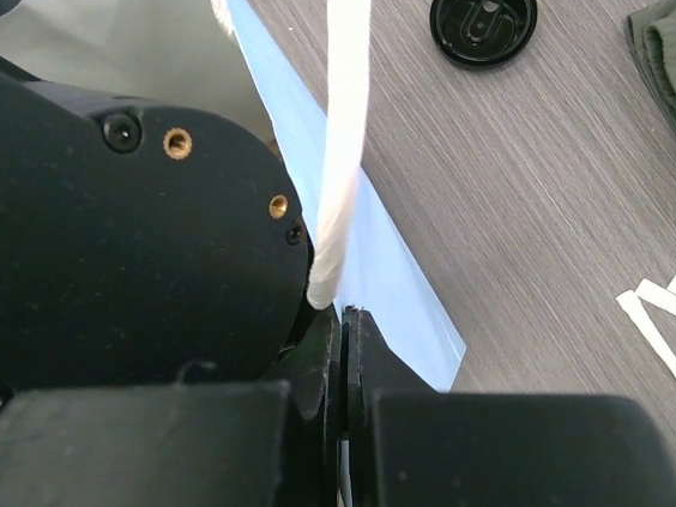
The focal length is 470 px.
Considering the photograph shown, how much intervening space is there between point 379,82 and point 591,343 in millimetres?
287

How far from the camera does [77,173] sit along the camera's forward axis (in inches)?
2.96

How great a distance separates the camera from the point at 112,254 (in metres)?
0.08

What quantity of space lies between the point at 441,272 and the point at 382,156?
114 mm

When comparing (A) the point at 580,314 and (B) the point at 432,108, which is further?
(B) the point at 432,108

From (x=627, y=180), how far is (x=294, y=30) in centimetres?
32.5

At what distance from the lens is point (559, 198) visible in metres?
0.39

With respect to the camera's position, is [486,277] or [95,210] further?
[486,277]

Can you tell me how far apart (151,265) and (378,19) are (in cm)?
41.4

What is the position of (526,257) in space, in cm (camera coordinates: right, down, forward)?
(15.7, 0.3, 38.5)

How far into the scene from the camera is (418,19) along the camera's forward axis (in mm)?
428

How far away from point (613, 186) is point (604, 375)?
15.7cm

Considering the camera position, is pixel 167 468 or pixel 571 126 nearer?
pixel 167 468

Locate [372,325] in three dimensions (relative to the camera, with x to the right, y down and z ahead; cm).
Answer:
(0.9, 1.9, 12.6)

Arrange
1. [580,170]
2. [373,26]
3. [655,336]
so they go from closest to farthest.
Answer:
[655,336] < [580,170] < [373,26]

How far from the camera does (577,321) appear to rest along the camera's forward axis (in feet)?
1.22

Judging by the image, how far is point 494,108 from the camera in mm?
406

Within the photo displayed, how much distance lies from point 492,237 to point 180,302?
1.108 ft

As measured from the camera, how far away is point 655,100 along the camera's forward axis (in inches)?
15.25

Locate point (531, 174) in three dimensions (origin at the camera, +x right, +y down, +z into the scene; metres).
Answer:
(0.165, -0.067, 0.394)

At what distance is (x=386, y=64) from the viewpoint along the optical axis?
0.43 metres

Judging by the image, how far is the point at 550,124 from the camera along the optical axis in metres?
0.40

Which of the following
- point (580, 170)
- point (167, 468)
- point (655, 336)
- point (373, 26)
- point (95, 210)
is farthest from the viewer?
point (373, 26)
